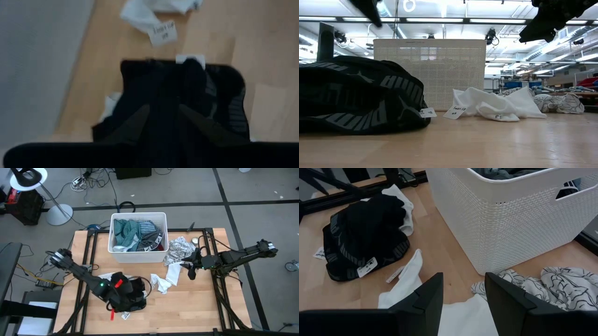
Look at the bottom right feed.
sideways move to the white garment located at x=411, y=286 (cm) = 8.5 left
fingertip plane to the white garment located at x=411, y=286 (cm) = 15.1
